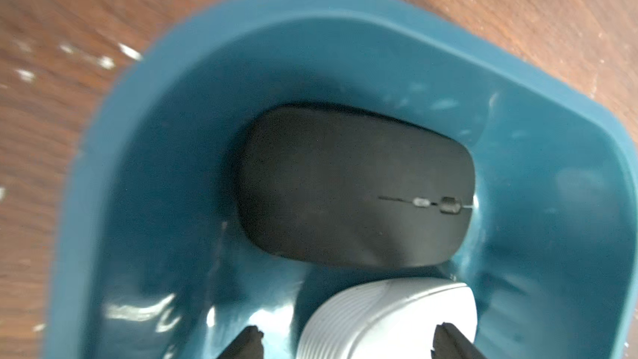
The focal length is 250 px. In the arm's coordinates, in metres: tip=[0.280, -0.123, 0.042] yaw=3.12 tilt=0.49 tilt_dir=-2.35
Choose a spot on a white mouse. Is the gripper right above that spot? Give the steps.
White mouse: at (373, 346)
Going straight down, the gripper lands at: (342, 337)
Error right in the picture ≈ 0.010 m
Error up in the picture ≈ -0.003 m
Picture right, in the arm's axes = (cos(yaw), sin(yaw)) = (cos(3.12), sin(3.12)) = (-1.000, 0.022)
Picture up, in the arm's axes = (-sin(yaw), cos(yaw)) = (-0.022, -1.000)
Move = error right × picture right + error up × picture up = 0.010 × (-1.000, 0.022) + (-0.003) × (-0.022, -1.000) = (-0.010, 0.003) m
Goal = tip + move = (0.280, -0.123) + (-0.010, 0.003) = (0.270, -0.120) m
Distance to move = √((-0.010)² + 0.003²) = 0.010 m
Lined up (within 0.02 m)? 0.010 < 0.02, so yes
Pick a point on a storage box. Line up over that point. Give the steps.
Storage box: at (563, 191)
Going straight down, the gripper lands at: (342, 337)
Error right in the picture ≈ 0.086 m
Error up in the picture ≈ 0.051 m
Picture right, in the arm's axes = (cos(yaw), sin(yaw)) = (cos(3.12), sin(3.12)) = (-1.000, 0.022)
Picture up, in the arm's axes = (-sin(yaw), cos(yaw)) = (-0.022, -1.000)
Move = error right × picture right + error up × picture up = 0.086 × (-1.000, 0.022) + 0.051 × (-0.022, -1.000) = (-0.087, -0.049) m
Goal = tip + move = (0.280, -0.123) + (-0.087, -0.049) = (0.193, -0.172) m
Distance to move = √((-0.087)² + (-0.049)²) = 0.100 m
Lined up before the move (within 0.02 m)? 0.100 ≥ 0.02, so no
